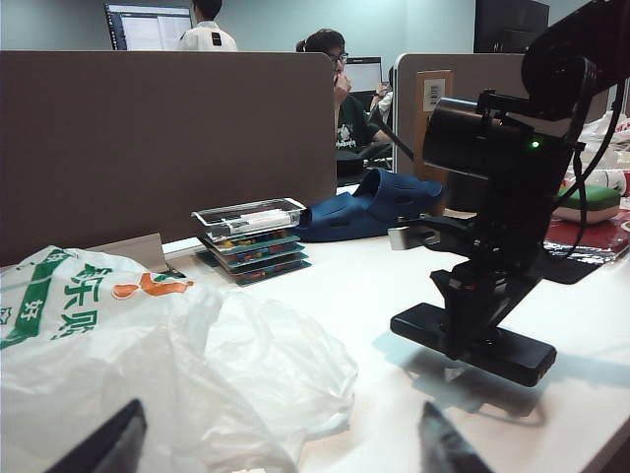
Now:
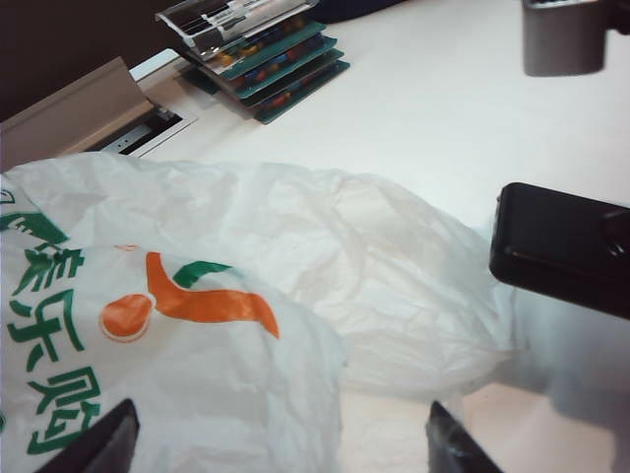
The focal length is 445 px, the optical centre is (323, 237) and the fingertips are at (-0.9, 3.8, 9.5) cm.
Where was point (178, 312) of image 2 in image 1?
[150, 291]
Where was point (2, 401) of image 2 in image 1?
[43, 322]
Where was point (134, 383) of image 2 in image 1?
[116, 321]
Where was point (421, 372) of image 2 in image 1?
[279, 404]
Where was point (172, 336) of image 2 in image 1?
[144, 300]
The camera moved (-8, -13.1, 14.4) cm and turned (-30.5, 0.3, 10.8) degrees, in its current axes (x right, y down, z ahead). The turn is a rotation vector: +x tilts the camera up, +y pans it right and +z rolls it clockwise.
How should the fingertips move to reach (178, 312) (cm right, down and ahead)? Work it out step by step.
Same point in image 1: (150, 291)
Lens distortion: small
Corrected for the turn = (150, 291) rotated by (30.5, -0.3, -10.8) degrees = (127, 80)
Disparity in y = 80 − 312 = -232 px
Pixels from centre = 80 − 237 = -157 px
Depth = (focal length × move down − pixels from centre × move ahead) ÷ disparity = (445 × (-13.1) − (-157) × 14.4) ÷ (-232) = (-5829.5 − (-2260.8)) ÷ (-232) = -3568.7 ÷ (-232) = 15.4 cm
Right of the camera = (x − centre x) × depth ÷ focal length = (178 − 323) × 15.4 ÷ 445 = -5.0 cm
Down from the camera = (y − centre y) × depth ÷ focal length = (312 − 237) × 15.4 ÷ 445 = 2.6 cm
Offset = (right, down, depth) − fingertips = (-5.0, 2.6, 15.4) − (-0.9, 3.8, 9.5) = (-4.1, -1.2, 5.9) cm
Between the fingers? no
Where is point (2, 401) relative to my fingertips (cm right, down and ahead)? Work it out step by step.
Same point in image 1: (43, 322)
Lens distortion: small
Corrected for the turn = (43, 322) rotated by (30.5, -0.3, -10.8) degrees = (35, 133)
Disparity in y = 133 − 401 = -268 px
Pixels from centre = 133 − 237 = -104 px
Depth = (focal length × move down − pixels from centre × move ahead) ÷ disparity = (445 × (-13.1) − (-104) × 14.4) ÷ (-268) = (-5829.5 − (-1497.6)) ÷ (-268) = -4331.9 ÷ (-268) = 16.2 cm
Right of the camera = (x − centre x) × depth ÷ focal length = (2 − 323) × 16.2 ÷ 445 = -11.7 cm
Down from the camera = (y − centre y) × depth ÷ focal length = (401 − 237) × 16.2 ÷ 445 = 6.0 cm
Offset = (right, down, depth) − fingertips = (-11.7, 6.0, 16.2) − (-0.9, 3.8, 9.5) = (-10.8, 2.2, 6.7) cm
Between the fingers? no
